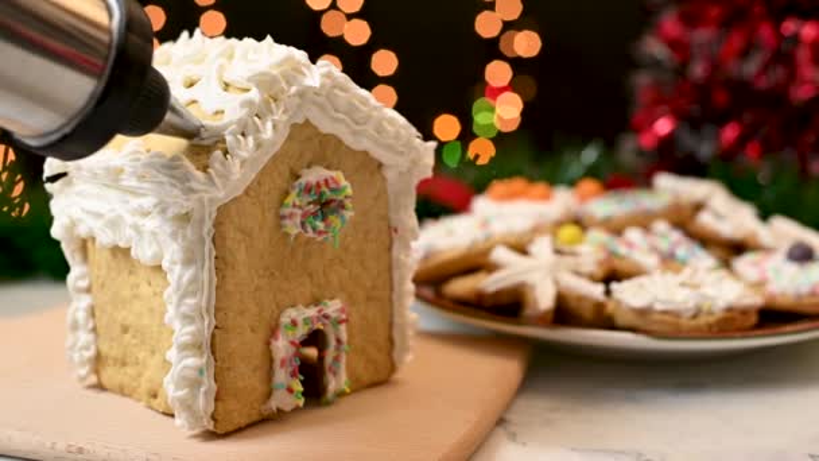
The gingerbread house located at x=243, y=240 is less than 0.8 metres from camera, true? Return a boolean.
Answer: true
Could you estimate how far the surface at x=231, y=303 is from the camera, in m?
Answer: 0.527 metres
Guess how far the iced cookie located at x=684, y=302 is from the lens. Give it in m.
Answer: 0.627 metres
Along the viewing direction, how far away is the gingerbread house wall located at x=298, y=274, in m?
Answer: 0.558 metres
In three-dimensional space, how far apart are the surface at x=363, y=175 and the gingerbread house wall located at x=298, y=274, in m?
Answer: 0.052 metres
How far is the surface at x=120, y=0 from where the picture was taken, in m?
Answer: 0.453 metres
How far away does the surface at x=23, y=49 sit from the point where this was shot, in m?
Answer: 0.437 metres
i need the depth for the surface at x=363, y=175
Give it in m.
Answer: 0.582 metres
